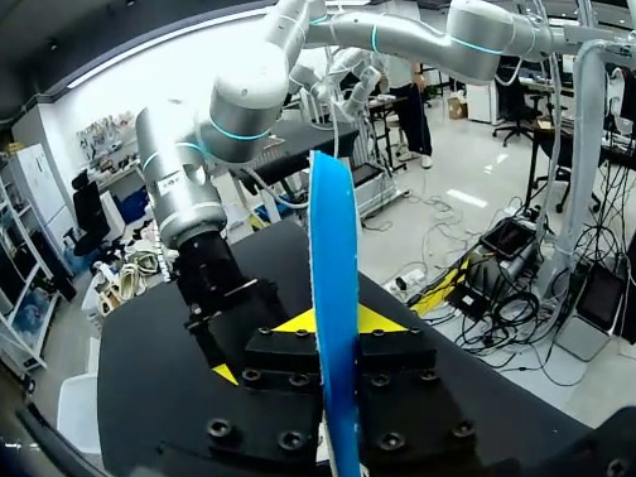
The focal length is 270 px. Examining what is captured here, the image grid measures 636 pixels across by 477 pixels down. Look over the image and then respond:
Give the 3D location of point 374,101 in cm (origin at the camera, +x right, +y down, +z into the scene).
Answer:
(47.7, -119.1, 207.3)

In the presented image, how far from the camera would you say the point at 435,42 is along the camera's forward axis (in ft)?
1.19

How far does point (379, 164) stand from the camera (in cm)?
195.0

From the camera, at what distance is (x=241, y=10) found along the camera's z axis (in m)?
3.16

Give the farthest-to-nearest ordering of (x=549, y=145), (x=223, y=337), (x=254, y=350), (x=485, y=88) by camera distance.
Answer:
(x=485, y=88)
(x=549, y=145)
(x=223, y=337)
(x=254, y=350)

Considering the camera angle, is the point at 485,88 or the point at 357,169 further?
the point at 485,88

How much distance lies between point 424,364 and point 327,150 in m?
1.37

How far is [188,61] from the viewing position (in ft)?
10.82

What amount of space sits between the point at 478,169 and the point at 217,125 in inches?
101.75

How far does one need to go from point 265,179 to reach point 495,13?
1191 millimetres

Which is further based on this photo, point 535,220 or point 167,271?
point 535,220

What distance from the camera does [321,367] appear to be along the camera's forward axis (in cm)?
8.7

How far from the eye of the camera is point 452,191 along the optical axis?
2038mm

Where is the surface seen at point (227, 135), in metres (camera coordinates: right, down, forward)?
(-0.132, -0.144, 0.347)

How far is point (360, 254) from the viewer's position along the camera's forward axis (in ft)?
5.74

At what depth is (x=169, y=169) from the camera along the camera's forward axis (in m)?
0.31

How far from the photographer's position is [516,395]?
240mm

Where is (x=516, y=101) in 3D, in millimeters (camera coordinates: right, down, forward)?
(2460, -1655, 2305)

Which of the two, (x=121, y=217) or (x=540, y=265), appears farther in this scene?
(x=121, y=217)

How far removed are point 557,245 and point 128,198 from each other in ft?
15.99

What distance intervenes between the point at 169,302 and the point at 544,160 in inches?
122.55

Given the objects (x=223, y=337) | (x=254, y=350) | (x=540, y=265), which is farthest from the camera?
(x=540, y=265)

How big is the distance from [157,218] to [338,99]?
193.7 centimetres
